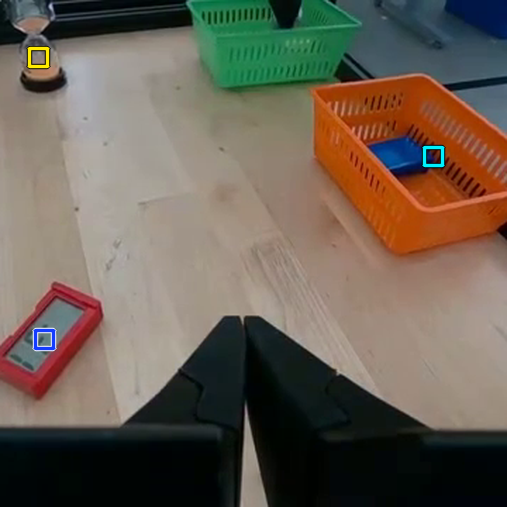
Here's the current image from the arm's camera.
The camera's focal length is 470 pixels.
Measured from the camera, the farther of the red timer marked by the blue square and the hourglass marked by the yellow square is the hourglass.
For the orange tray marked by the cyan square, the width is 6.0 inches.
